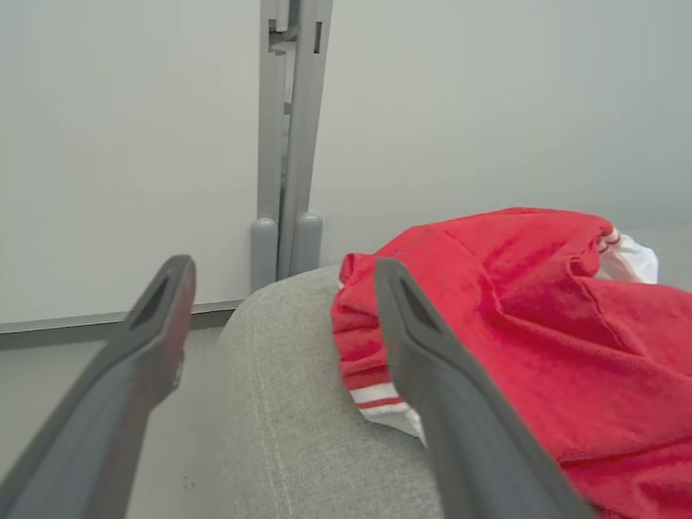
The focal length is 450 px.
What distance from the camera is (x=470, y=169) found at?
713 mm

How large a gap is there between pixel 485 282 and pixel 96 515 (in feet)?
0.79

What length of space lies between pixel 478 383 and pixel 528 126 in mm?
692

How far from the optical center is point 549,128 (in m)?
0.70

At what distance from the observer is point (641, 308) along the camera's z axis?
0.831 ft

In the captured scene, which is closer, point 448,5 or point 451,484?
point 451,484

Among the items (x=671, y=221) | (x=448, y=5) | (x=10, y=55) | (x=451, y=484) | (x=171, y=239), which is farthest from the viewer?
(x=671, y=221)

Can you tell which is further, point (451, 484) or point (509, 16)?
point (509, 16)

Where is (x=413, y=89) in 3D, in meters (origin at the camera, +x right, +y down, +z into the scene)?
(0.085, -0.220, 0.603)

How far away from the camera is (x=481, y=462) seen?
0.215 ft

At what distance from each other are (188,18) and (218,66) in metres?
0.06

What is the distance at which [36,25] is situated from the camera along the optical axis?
1.409 feet

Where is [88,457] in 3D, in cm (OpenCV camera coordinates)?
(-3.6, 2.8, 5.8)

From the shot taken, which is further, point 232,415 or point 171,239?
point 171,239

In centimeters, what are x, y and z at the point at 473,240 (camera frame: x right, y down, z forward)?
(7.6, -1.2, 28.8)

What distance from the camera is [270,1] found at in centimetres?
49.4

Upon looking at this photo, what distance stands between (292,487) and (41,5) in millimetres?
520

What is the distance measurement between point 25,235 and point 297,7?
0.47 metres

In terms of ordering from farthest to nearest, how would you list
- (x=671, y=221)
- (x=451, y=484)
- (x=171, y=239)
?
(x=671, y=221), (x=171, y=239), (x=451, y=484)

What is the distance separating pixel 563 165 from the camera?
2.476 ft

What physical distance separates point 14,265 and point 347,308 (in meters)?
0.56

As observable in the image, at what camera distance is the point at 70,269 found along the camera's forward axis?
0.61m

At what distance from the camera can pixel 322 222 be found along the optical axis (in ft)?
2.29
